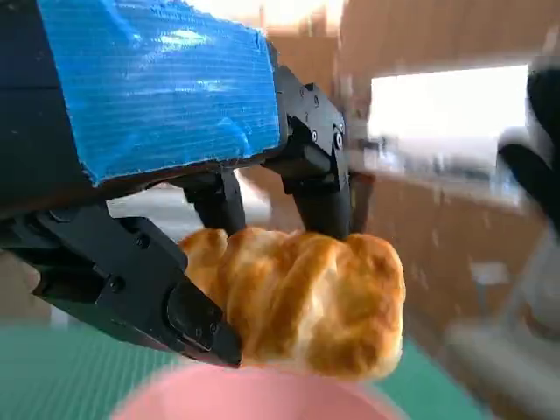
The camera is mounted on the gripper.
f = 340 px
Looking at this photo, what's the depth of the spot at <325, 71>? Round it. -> The z-distance from the camera to the spot at <325, 71> is 3.3 m.
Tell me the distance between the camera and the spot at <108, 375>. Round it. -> The range from the camera to the spot at <108, 375> is 0.3 m.
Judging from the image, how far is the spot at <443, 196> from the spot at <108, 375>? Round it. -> Going straight from the spot at <443, 196> to the spot at <108, 375> covers 1.9 m.
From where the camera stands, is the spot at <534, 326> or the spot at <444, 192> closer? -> Looking at the spot at <534, 326> and the spot at <444, 192>, what sits nearer the lens is the spot at <534, 326>.
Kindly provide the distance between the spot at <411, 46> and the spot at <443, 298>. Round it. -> The Euclidean distance from the spot at <411, 46> to the spot at <443, 298> measures 1.6 m.
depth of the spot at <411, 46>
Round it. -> The estimated depth of the spot at <411, 46> from the camera is 2.2 m.
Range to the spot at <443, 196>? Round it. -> From where the picture was taken, the spot at <443, 196> is about 1.9 m away.
